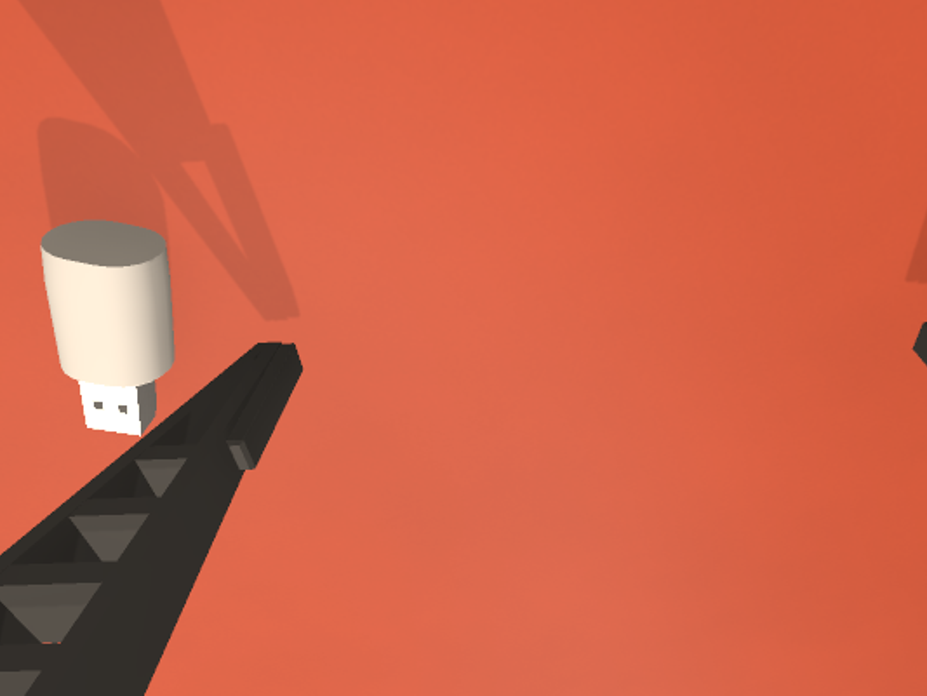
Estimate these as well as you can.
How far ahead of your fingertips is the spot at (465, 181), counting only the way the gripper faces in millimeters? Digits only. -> 6
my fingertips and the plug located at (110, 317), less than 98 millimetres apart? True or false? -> True.
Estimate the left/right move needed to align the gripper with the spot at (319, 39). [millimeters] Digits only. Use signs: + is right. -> -38
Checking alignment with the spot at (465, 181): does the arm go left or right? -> left
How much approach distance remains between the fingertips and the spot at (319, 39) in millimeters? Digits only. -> 6
